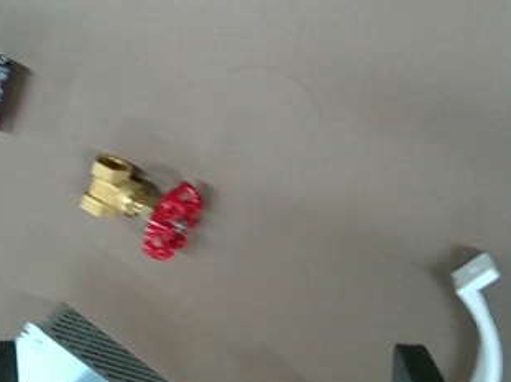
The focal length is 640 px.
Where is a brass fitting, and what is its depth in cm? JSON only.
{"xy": [117, 192], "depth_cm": 40.0}
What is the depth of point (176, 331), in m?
0.441
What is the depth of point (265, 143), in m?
0.404
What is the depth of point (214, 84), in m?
0.400
